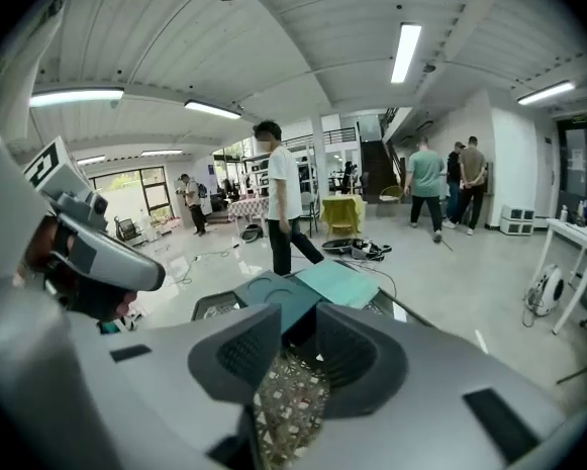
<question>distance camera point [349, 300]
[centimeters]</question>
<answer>39.9 centimeters</answer>
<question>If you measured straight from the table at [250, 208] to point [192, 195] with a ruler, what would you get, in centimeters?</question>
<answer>200.0 centimeters</answer>
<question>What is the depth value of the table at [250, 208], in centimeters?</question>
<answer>301.1 centimeters</answer>
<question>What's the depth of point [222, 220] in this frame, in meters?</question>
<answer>4.928 meters</answer>
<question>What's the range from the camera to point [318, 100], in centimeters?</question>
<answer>276.1 centimeters</answer>
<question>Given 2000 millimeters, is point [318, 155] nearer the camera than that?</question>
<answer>no</answer>
